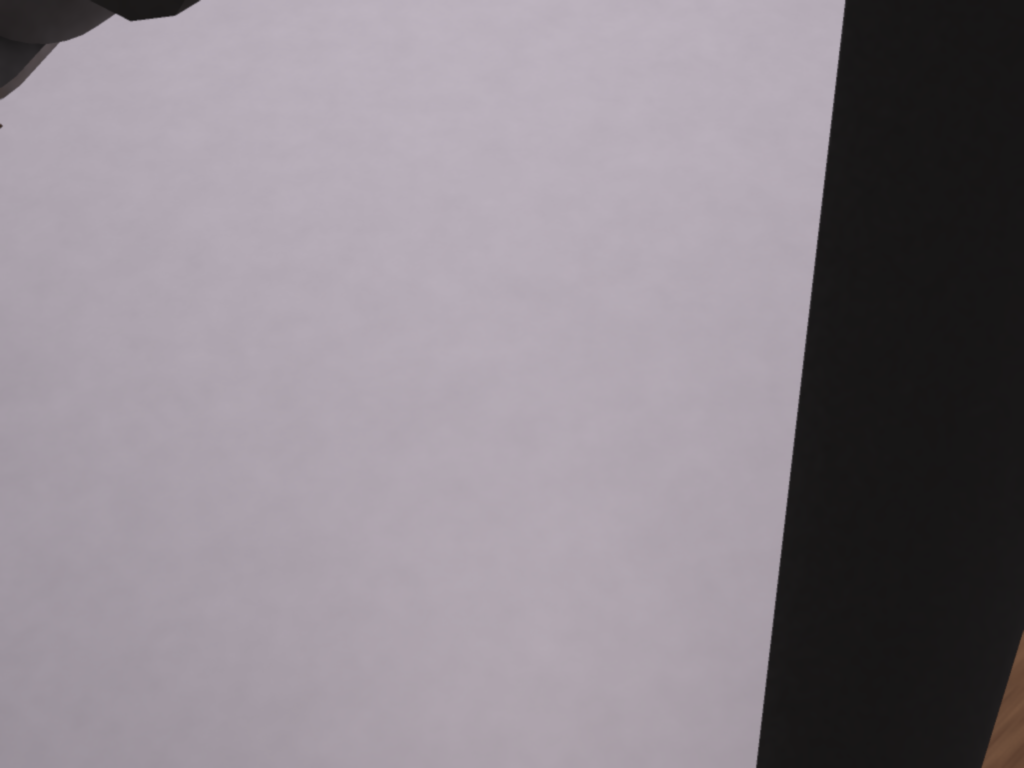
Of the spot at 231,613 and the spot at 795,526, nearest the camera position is the spot at 795,526.
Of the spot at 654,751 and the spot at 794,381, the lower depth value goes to the spot at 654,751.
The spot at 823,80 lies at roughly 2.17 m from the camera.
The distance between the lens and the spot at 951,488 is 0.32 m.
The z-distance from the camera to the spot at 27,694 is 1.54 m.
